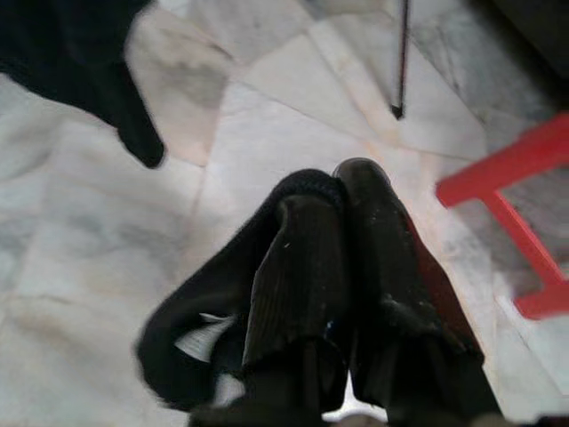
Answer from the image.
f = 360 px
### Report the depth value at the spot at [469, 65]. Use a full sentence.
Seen from the camera, the spot at [469, 65] lies at a depth of 932 millimetres.

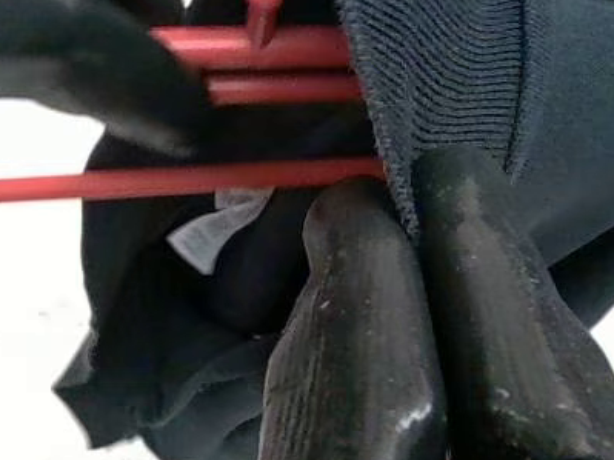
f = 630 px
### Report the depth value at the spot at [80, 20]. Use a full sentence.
Seen from the camera, the spot at [80, 20] lies at a depth of 109 millimetres.

